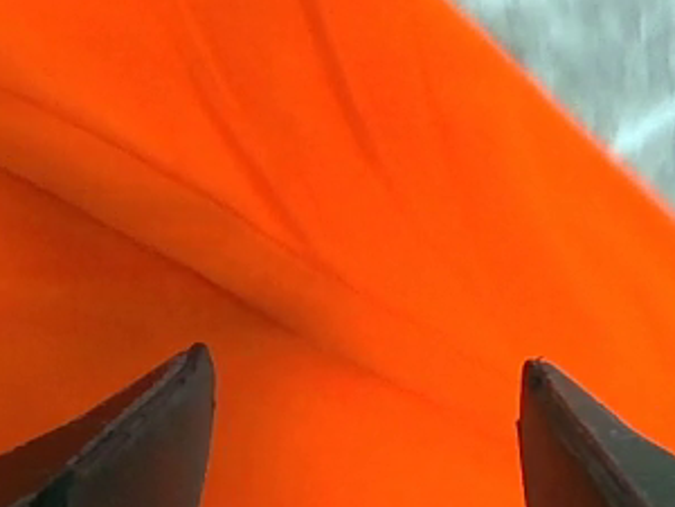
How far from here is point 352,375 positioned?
0.258 meters

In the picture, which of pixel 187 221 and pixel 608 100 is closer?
pixel 187 221

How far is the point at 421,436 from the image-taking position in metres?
0.279

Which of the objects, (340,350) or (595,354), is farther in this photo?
(595,354)

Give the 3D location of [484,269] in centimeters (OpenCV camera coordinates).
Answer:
(4.7, 0.5, 27.6)

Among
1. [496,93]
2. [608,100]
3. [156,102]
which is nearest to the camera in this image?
[156,102]

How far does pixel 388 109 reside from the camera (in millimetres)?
243

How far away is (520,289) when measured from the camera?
287mm

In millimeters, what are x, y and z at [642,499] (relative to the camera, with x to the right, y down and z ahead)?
(30, 24, 85)

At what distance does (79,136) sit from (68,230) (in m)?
0.022

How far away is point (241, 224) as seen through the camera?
0.226 meters

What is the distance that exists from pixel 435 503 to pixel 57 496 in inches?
8.57

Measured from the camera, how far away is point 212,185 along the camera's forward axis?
219mm

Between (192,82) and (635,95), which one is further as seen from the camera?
(635,95)

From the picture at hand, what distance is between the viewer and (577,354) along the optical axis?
1.008ft

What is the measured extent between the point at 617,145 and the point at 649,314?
67 millimetres

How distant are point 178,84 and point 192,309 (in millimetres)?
56

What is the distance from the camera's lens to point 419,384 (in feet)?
0.895

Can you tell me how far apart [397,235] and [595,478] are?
0.543 feet

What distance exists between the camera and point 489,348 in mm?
285

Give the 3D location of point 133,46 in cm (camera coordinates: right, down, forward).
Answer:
(-4.5, -4.6, 20.1)

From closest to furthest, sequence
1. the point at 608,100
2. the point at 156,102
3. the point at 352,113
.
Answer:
the point at 156,102 → the point at 352,113 → the point at 608,100

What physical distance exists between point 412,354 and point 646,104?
0.410 feet
